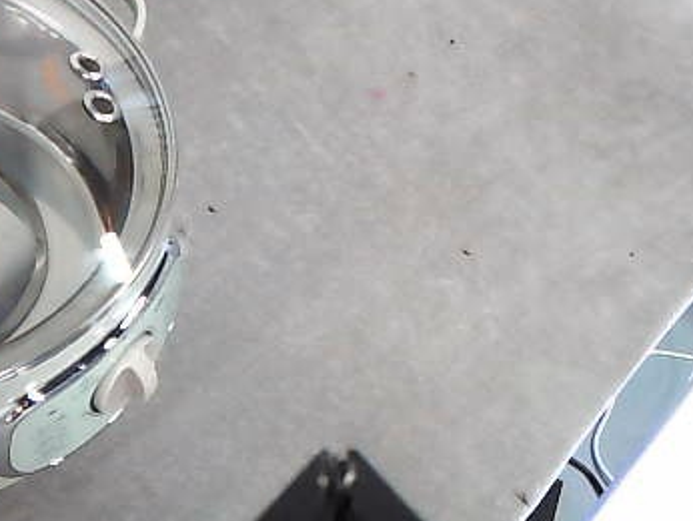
From where the picture was taken, the lid @ (65, 159) is about 46.7 cm away.
The surface at (539, 99) has a depth from the camera of 66.7 cm.
The distance of the surface at (281, 357) from the surface at (665, 91) is about 39.1 cm.
The additional distance from the camera to the surface at (287, 151), beyond the surface at (281, 357), is 7.6 cm.
